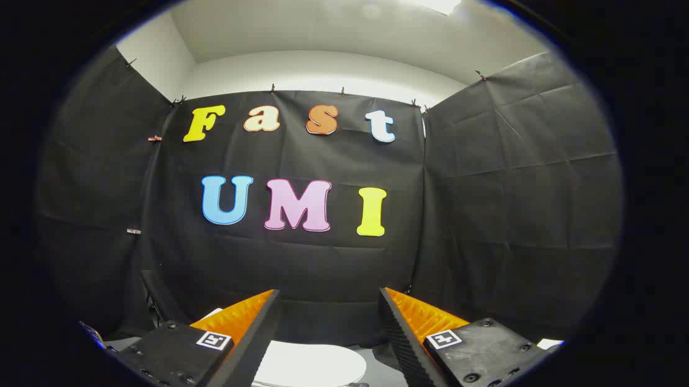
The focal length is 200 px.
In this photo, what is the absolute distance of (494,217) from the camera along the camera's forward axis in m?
0.726

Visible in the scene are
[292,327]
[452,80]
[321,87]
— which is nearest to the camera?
[292,327]

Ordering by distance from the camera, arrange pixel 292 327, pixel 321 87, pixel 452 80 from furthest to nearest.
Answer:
pixel 452 80
pixel 321 87
pixel 292 327

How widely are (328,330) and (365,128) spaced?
1532 millimetres

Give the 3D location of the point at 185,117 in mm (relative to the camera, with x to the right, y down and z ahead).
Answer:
(-1186, -691, 1031)

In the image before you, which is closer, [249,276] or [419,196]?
[249,276]

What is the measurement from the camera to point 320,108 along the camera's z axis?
122.5 cm

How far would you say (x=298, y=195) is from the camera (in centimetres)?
109.8

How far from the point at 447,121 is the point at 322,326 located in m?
1.702

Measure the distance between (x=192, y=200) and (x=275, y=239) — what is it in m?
0.614

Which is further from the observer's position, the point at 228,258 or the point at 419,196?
the point at 419,196

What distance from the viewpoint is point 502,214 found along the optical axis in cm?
68.4

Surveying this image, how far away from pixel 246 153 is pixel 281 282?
2.959 ft

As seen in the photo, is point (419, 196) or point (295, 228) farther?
point (419, 196)

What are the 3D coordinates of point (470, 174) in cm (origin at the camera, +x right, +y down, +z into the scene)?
(66.7, -12.2, 89.6)

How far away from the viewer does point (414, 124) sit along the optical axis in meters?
1.300

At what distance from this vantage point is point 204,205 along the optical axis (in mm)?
984

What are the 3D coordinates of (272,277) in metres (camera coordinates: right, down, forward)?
(-0.406, 0.546, 0.993)

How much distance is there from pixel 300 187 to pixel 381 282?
2.640 ft

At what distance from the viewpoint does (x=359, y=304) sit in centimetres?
103.8

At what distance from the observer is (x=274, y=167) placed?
110.7 centimetres

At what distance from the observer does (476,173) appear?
0.862m

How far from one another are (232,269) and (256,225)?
1.167 feet
